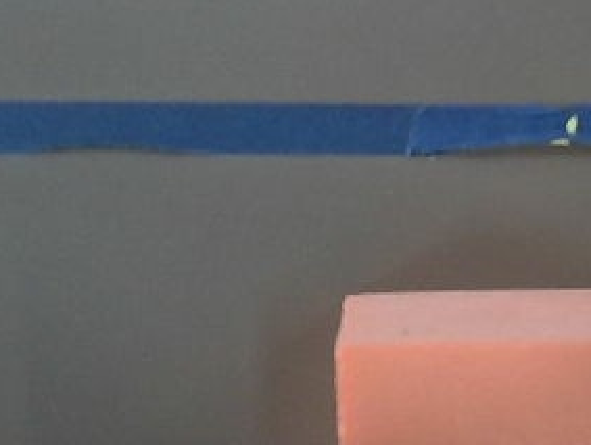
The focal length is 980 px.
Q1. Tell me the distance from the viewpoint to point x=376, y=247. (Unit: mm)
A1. I'd estimate 193 mm.

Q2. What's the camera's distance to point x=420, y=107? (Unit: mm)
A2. 190 mm from the camera.

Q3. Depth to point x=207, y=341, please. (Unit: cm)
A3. About 19.8 cm.

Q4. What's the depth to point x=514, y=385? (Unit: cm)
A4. It's about 13.2 cm away.

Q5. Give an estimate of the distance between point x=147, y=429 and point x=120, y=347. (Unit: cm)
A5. It's about 1.7 cm.

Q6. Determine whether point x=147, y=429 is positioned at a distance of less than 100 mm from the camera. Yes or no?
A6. No.

